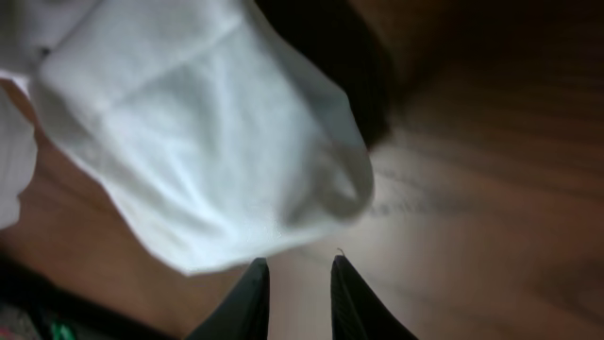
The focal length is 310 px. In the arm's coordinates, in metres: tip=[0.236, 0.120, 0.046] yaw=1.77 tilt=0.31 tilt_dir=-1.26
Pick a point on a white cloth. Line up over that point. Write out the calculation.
White cloth: at (200, 83)
Spot straight below the gripper: (338, 187)
Error right in the picture ≈ -0.063 m
Error up in the picture ≈ 0.046 m
Picture right, in the arm's axes = (cos(yaw), sin(yaw)) = (cos(1.77), sin(1.77)) = (-0.198, 0.980)
Picture up, in the arm's axes = (-sin(yaw), cos(yaw)) = (-0.980, -0.198)
Move = error right × picture right + error up × picture up = -0.063 × (-0.198, 0.980) + 0.046 × (-0.980, -0.198) = (-0.033, -0.071) m
Target = tip + move = (0.236, 0.120) + (-0.033, -0.071) = (0.203, 0.049) m
Length of the move = √((-0.033)² + (-0.071)²) = 0.078 m
Lined up to begin with (within 0.02 m)? 0.078 ≥ 0.02, so no
